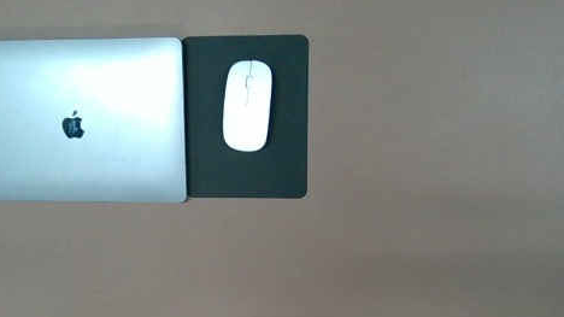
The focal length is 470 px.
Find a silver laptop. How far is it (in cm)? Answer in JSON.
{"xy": [71, 119], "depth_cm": 61.6}
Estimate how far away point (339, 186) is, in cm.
61.9
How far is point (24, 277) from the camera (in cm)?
67.2
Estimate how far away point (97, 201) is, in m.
0.643
